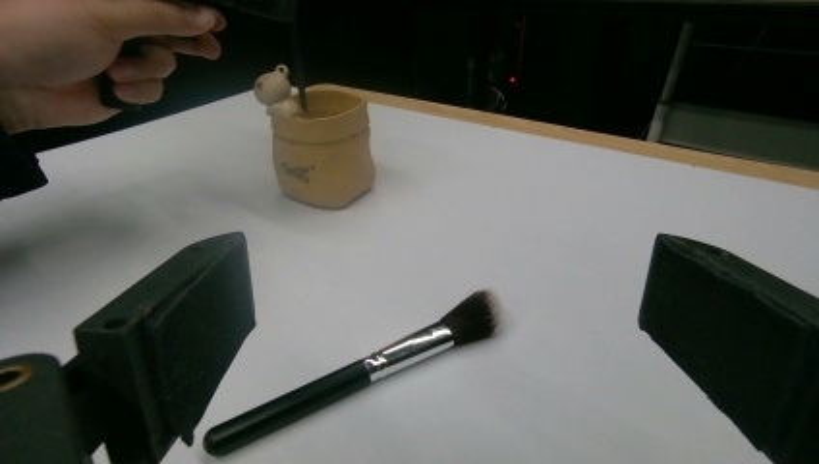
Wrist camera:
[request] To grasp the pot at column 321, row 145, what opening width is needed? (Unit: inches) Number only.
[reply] 3.1
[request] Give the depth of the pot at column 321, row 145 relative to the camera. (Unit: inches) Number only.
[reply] 12.2
